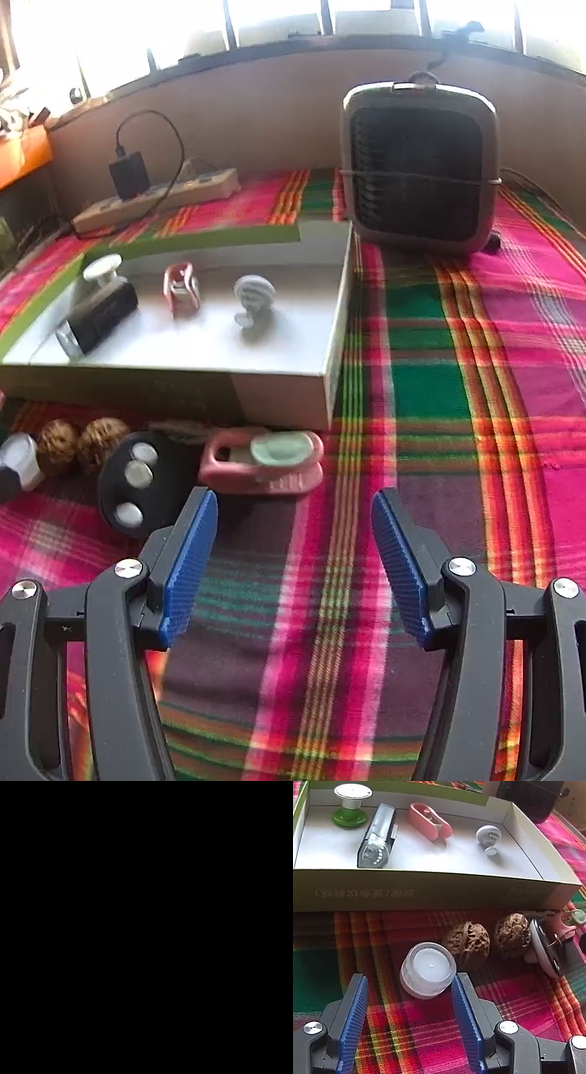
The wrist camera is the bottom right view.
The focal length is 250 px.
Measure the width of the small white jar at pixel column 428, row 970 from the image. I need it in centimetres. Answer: 3.1 centimeters
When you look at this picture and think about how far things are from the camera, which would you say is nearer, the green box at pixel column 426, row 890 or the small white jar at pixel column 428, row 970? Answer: the small white jar
